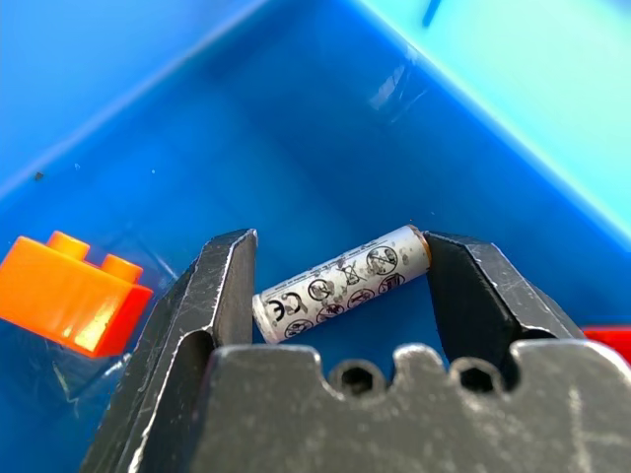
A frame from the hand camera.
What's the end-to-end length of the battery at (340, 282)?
50 mm.
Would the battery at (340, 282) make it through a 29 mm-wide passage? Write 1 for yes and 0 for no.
1
